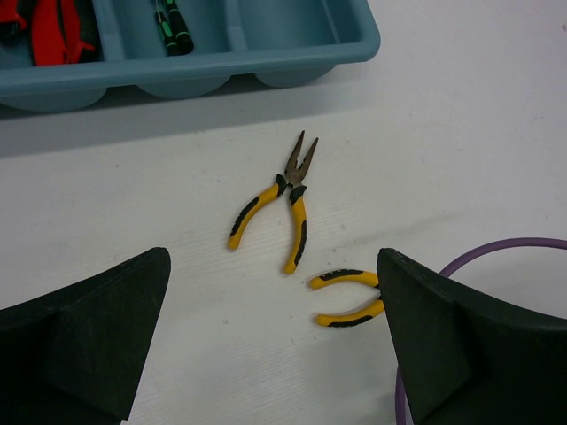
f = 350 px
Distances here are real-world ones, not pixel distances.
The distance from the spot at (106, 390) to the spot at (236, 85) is 36.0 cm.
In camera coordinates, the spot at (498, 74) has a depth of 50.0 cm.
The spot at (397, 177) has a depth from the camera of 41.5 cm.
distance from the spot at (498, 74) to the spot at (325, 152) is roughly 31.2 cm
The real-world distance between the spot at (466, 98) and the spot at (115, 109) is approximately 44.5 cm.
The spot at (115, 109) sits 35.8 cm from the camera.
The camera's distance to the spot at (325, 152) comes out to 40.1 cm.
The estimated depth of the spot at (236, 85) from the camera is 39.7 cm.
